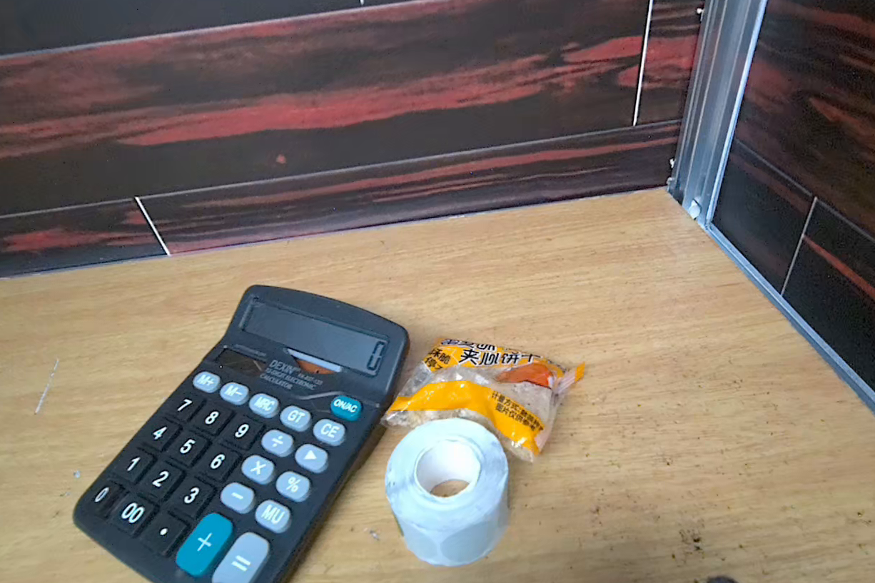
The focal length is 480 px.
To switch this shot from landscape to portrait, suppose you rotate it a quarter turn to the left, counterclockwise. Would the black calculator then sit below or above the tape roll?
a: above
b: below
b

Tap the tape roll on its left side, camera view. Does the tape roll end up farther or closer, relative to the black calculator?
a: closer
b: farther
b

